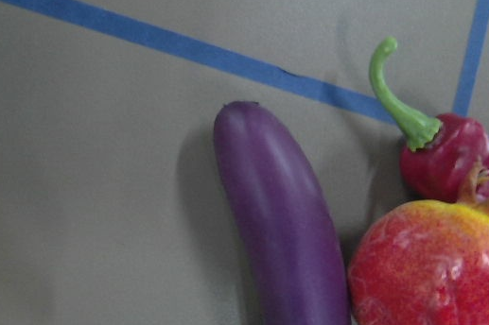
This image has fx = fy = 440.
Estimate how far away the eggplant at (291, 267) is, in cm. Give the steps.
Real size ≈ 4.0 cm
Edges: (253, 276), (341, 256)
Size in the image = sqrt((341 - 253)^2 + (276 - 256)^2) = 90 px
Depth = focal length * real size / size in the image = 440 * 4.0 / 90 = 19.6 cm
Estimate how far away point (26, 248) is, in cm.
19.6
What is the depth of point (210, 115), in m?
0.208
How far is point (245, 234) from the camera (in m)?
0.192
